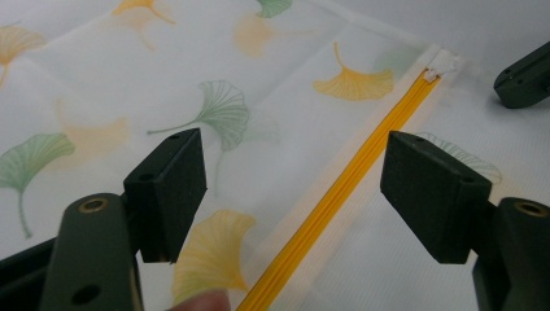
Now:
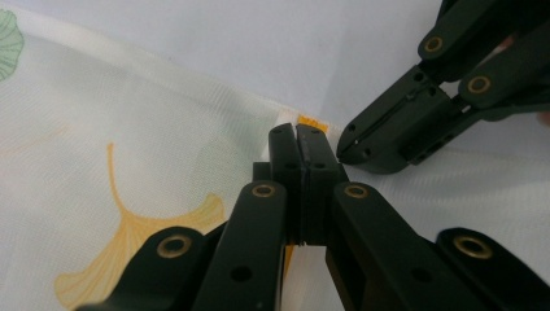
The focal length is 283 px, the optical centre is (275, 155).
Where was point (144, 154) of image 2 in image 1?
[353, 48]
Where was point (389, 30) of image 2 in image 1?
[501, 27]
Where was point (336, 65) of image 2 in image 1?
[463, 36]
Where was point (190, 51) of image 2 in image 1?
[378, 15]
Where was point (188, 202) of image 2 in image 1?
[375, 70]
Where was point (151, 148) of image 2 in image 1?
[356, 46]
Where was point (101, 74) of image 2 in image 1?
[332, 15]
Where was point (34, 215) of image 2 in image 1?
[297, 59]
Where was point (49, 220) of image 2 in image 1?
[305, 62]
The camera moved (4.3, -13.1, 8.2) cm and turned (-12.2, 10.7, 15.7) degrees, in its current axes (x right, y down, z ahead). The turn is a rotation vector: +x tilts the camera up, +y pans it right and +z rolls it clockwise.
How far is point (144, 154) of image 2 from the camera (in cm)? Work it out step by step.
In image 1: (353, 48)
Lens distortion: small
Corrected for the turn = (353, 48) rotated by (12.2, -10.7, -15.7) degrees = (262, -36)
Shift in y = -36 − 154 = -190 px
Pixels from centre = -36 − 155 = -191 px
Depth = (focal length × move down − pixels from centre × move ahead) / shift = (283 × (-13.1) − (-191) × 8.2) / (-190) = (-3707.3 − (-1566.2)) / (-190) = -2141.1 / (-190) = 11.3 cm
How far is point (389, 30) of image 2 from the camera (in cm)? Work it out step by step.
In image 1: (501, 27)
Lens distortion: small
Corrected for the turn = (501, 27) rotated by (12.2, -10.7, -15.7) degrees = (400, -87)
Shift in y = -87 − 30 = -117 px
Pixels from centre = -87 − 155 = -242 px
Depth = (focal length × move down − pixels from centre × move ahead) / shift = (283 × (-13.1) − (-242) × 8.2) / (-117) = (-3707.3 − (-1984.4)) / (-117) = -1722.9 / (-117) = 14.7 cm
